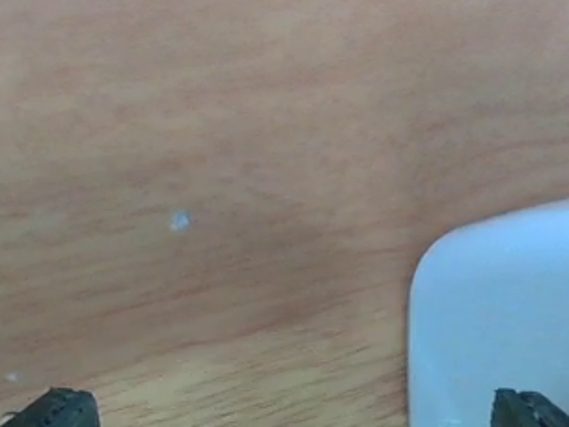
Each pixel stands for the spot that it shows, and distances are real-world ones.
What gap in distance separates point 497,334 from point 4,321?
0.268 feet

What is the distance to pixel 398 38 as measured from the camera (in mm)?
153

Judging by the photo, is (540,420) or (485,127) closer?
(540,420)

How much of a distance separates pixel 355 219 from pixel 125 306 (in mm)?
47

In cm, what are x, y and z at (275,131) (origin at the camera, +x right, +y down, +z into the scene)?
(-0.2, -1.6, 14.2)

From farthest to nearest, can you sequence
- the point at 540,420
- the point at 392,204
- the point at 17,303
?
1. the point at 392,204
2. the point at 17,303
3. the point at 540,420

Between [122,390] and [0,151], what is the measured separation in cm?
4.7

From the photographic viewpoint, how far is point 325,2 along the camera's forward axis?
150mm

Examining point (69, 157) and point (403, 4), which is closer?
point (69, 157)

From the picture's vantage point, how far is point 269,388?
0.13m

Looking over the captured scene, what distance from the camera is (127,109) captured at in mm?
136

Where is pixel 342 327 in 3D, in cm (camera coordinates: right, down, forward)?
(1.1, 2.1, 13.9)

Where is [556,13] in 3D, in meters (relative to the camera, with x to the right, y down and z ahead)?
(0.062, -0.046, 0.164)

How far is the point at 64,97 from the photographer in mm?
133

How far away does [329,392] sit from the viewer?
13.7 centimetres

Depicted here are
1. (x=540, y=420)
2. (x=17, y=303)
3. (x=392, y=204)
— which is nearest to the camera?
(x=540, y=420)

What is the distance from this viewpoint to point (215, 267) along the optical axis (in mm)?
135

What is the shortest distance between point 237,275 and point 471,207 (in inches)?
1.99

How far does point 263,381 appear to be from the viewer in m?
0.13

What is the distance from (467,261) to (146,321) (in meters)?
0.06

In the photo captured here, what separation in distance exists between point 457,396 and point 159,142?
70 millimetres

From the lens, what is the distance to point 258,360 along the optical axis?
0.441 feet

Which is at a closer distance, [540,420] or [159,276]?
[540,420]
